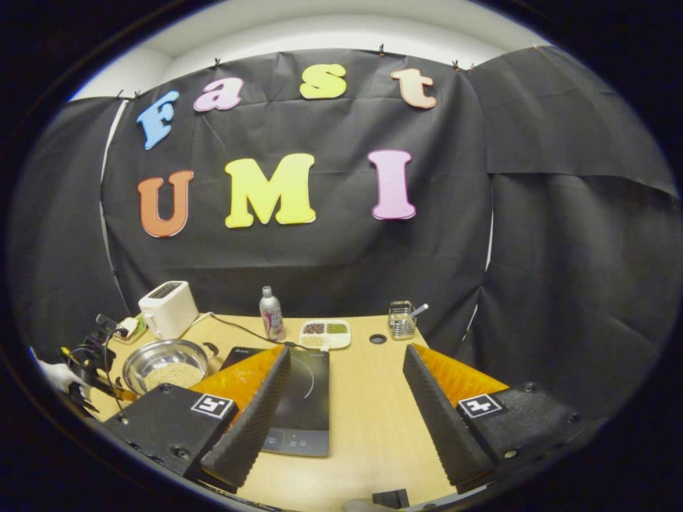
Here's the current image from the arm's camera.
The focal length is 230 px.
- Please tell me the depth of the surface at column 401, row 291 as seen from the camera. [metres] Roughly is fine. Tell me briefly.
- Estimated at 0.88 metres.
- What's the camera depth reading for the surface at column 233, row 244? [metres] Roughly is fine. Tell me briefly.
- Somewhere near 0.81 metres.
- How far off is the surface at column 467, row 219 from whoever took this picture? [metres] Roughly is fine. Tell me briefly.
- Close to 0.78 metres.
- Give the depth of the surface at column 522, row 281 relative to the camera. [metres] Roughly is fine. Answer in a sentence.
- Its depth is about 0.62 metres.
- how far away is the surface at column 522, row 281 from the surface at column 401, row 291
[metres] Roughly is fine. Tell me briefly.
- ~0.48 metres
- From this vantage point, how far off is the surface at column 254, row 120? [metres] Roughly is fine. Answer in a sentence.
- I'd estimate 0.71 metres.
- what is distance of the surface at column 264, row 133 to the camera
[metres] Roughly is fine. Tell me briefly.
- Close to 0.73 metres.
